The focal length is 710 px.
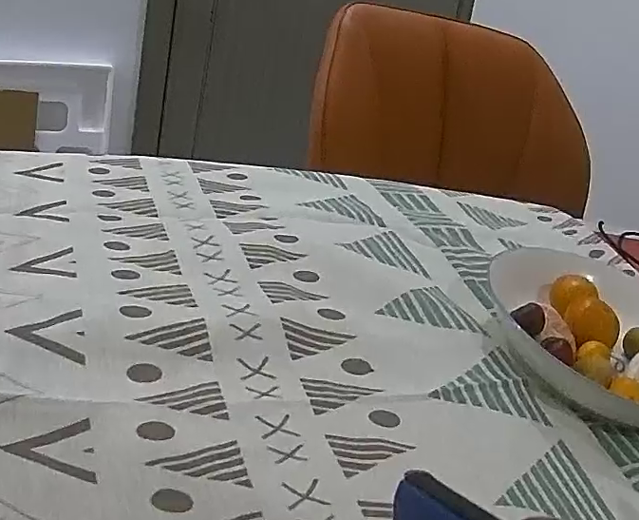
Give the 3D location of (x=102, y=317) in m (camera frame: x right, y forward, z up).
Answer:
(-0.120, 0.377, -0.032)

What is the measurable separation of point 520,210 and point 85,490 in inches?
22.79

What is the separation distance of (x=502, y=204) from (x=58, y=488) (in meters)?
0.584

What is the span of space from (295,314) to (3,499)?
0.217m

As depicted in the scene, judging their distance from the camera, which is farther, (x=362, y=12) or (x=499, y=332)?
(x=362, y=12)

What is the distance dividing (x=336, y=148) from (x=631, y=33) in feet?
2.757

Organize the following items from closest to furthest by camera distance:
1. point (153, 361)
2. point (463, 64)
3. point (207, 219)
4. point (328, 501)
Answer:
point (328, 501) < point (153, 361) < point (207, 219) < point (463, 64)

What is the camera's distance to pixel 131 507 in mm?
271

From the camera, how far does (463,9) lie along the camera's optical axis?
6.177 ft

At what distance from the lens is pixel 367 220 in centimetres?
59.7

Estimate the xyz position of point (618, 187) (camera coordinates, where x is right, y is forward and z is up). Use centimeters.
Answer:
(61.8, 135.0, 15.2)

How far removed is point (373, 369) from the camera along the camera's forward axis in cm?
40.9

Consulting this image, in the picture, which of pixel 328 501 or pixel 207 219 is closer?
pixel 328 501

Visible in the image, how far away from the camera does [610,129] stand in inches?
53.94

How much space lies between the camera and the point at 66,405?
1.036ft

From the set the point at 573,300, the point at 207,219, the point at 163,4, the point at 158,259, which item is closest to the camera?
the point at 158,259

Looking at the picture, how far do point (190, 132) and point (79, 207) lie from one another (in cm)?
136.4

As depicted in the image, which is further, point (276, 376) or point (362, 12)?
point (362, 12)

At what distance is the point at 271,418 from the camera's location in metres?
0.349

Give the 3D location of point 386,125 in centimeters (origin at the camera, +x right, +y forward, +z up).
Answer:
(9.2, 91.5, 17.4)

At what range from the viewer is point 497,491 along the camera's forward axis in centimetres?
33.5

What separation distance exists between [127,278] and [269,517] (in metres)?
0.197

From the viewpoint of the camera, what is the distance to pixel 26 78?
1616 millimetres
